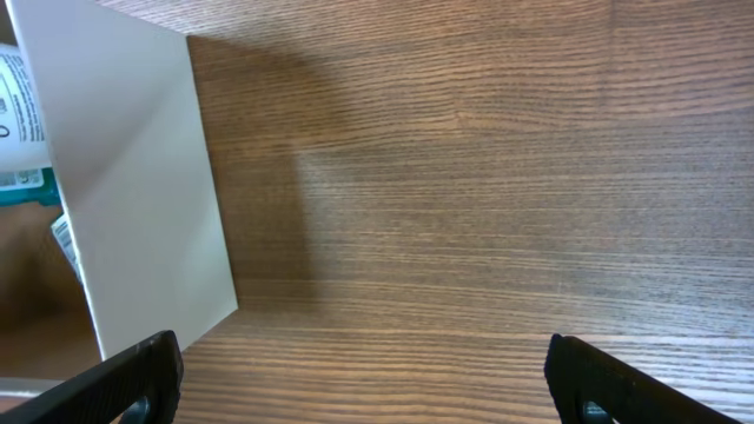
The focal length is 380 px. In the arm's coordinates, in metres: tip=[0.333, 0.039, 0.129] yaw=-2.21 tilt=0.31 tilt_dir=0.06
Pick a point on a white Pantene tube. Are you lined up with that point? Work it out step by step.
White Pantene tube: pixel (25, 154)
Spot straight below the gripper: (421, 225)
Offset right in the image ≈ -0.161 m
Offset up in the image ≈ 0.044 m
Image right, in the arm's axes = (cos(yaw), sin(yaw)) = (cos(-2.21), sin(-2.21)) = (-0.597, -0.803)
Image up, in the arm's axes = (-sin(yaw), cos(yaw)) = (0.803, -0.597)
Move = offset right × image right + offset up × image up = -0.161 × (-0.597, -0.803) + 0.044 × (0.803, -0.597) = (0.131, 0.103) m
New position = tip + move = (0.333, 0.039) + (0.131, 0.103) = (0.464, 0.142) m
Length of the move = √(0.131² + 0.103²) = 0.167 m
Lined up (within 0.02 m)? 0.167 ≥ 0.02, so no
